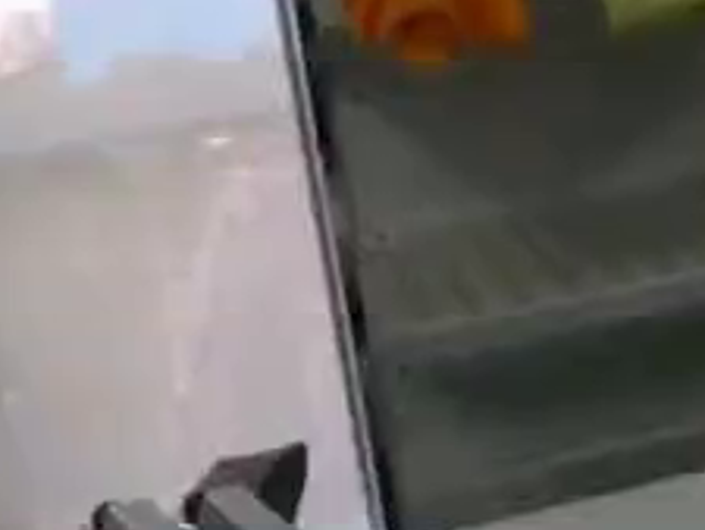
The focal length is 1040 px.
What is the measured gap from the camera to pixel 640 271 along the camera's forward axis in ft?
3.792

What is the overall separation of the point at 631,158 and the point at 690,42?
18.7 centimetres

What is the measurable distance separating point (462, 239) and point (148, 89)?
564mm

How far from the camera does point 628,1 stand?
40.73 inches

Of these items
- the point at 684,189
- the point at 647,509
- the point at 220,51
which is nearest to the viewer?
the point at 647,509

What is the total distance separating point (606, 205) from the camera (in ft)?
4.706

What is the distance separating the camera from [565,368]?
1499mm

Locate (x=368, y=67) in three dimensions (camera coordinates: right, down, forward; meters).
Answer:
(0.025, -0.272, 1.415)

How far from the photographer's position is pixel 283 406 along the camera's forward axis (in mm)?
1740

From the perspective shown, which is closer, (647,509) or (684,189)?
(647,509)

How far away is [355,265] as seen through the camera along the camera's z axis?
1386 millimetres

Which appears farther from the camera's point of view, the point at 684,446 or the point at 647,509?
the point at 684,446

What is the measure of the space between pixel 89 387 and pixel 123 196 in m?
0.319

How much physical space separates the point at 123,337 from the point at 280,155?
1.272ft

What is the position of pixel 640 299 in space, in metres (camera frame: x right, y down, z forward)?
(0.316, 0.037, 1.105)

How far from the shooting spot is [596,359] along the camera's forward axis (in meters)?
1.500

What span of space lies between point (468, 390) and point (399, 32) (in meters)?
0.630

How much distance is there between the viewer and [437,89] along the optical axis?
142.6cm

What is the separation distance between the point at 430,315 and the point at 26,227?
0.801 m

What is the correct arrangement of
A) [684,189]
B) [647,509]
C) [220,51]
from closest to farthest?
1. [647,509]
2. [684,189]
3. [220,51]

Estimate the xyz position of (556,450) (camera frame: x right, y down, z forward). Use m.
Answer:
(0.304, 0.272, 1.523)

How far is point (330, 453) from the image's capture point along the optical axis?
5.750 feet
